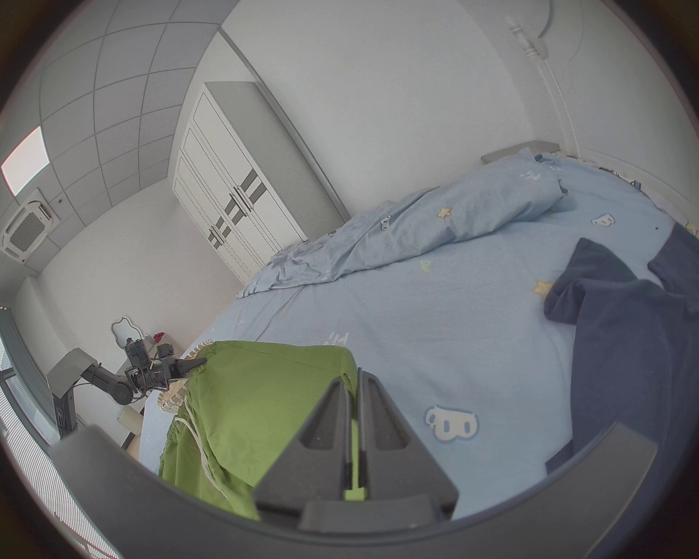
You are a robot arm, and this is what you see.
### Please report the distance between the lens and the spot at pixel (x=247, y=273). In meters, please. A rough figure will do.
2.09

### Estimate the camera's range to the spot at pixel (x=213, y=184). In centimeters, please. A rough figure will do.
135

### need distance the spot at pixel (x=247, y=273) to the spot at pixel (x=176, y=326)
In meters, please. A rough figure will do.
1.77

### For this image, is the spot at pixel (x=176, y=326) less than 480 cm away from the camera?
yes

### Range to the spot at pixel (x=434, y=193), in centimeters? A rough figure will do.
49

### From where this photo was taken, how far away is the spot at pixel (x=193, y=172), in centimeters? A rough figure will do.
136

